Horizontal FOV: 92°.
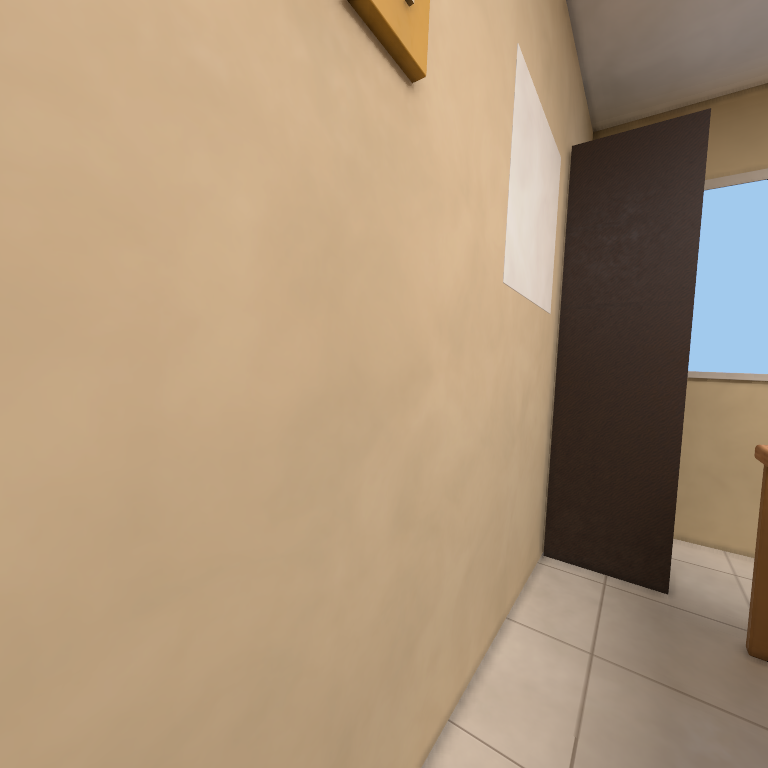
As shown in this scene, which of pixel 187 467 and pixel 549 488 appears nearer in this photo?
pixel 187 467

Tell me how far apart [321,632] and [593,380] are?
5.904ft

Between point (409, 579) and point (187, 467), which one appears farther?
point (409, 579)

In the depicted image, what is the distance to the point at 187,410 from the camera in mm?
393

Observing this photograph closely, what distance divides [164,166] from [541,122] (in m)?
1.595

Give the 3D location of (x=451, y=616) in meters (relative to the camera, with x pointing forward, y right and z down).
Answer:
(1.036, 0.189, 0.652)

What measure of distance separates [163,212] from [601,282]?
2.025 metres

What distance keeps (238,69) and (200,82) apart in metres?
0.059

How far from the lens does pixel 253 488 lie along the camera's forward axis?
0.468 metres

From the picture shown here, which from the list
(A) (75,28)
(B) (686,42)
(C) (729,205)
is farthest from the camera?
(C) (729,205)

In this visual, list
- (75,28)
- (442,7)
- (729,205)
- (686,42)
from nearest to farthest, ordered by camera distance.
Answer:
(75,28) → (442,7) → (686,42) → (729,205)

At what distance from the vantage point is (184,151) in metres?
0.373

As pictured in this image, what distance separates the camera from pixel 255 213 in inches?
17.47

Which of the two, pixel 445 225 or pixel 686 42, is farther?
pixel 686 42

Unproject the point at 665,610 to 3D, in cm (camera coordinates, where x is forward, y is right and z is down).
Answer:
(161.4, 123.0, 98.9)

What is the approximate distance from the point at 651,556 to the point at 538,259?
59.15 inches

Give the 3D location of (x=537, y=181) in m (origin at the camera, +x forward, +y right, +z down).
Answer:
(1.459, 0.606, -0.800)

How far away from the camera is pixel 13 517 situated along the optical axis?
288mm

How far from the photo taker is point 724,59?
1923 millimetres

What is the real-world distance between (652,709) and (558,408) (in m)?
1.223

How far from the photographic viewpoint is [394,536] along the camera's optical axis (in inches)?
29.76

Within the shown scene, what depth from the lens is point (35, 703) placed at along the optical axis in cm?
30.6

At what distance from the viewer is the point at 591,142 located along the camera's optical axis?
187.8 centimetres
